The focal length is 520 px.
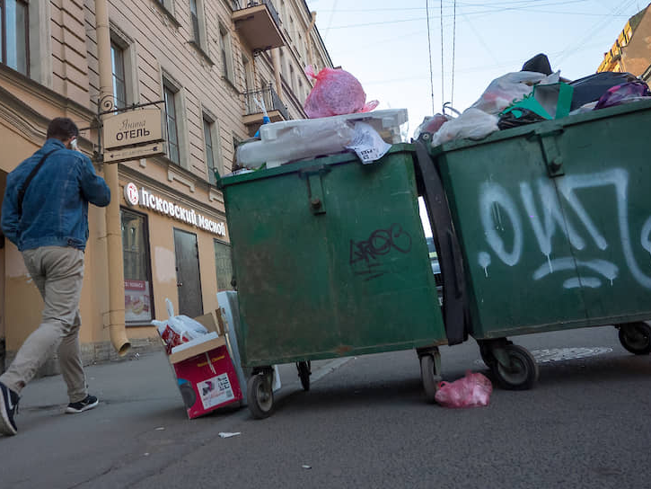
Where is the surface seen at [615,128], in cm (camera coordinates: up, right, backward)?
(70, 175, -316)

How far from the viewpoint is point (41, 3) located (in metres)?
7.51

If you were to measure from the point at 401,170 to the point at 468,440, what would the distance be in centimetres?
165

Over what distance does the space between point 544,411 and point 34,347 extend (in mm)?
2895

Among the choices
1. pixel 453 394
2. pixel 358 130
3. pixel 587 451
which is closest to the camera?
pixel 587 451

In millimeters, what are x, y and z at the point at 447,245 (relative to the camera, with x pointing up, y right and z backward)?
(-8, 759, -3246)

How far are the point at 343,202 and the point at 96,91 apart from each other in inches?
272

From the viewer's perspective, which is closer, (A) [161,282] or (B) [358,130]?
(B) [358,130]

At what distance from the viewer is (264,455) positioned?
227 cm

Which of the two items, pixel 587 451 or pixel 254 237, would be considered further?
pixel 254 237

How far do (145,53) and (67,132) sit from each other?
24.5ft

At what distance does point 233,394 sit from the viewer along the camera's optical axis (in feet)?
11.0

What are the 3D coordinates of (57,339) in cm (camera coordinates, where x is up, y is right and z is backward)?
(-60, -170, -330)

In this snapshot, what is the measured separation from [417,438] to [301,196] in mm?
1629

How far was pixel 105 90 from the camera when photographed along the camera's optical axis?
8271 mm

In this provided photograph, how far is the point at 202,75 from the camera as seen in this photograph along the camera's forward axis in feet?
43.2

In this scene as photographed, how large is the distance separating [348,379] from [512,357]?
5.37ft

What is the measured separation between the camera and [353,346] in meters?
3.11

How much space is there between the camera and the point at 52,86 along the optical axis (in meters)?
7.47

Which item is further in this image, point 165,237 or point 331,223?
point 165,237

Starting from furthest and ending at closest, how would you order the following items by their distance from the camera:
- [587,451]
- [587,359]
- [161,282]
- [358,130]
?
[161,282] > [587,359] > [358,130] > [587,451]

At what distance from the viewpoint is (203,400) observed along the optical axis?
10.9 feet

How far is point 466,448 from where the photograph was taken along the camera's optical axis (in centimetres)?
207
